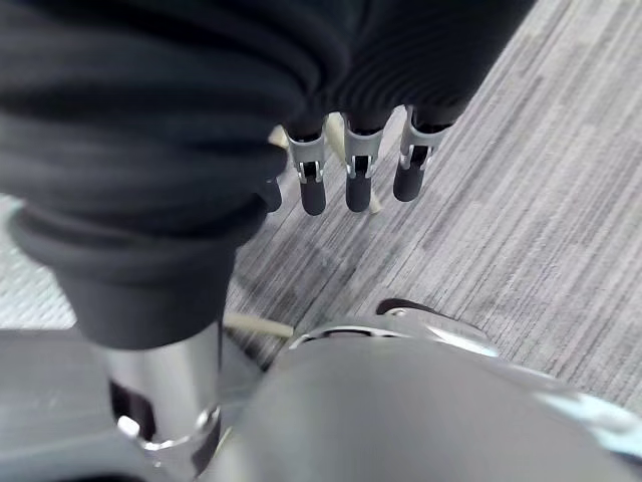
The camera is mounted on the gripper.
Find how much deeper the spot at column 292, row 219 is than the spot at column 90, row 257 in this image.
609 mm
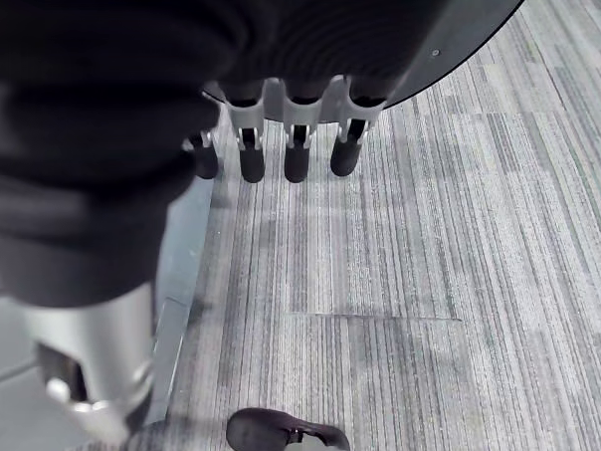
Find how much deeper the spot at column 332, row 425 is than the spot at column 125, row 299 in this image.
377 mm
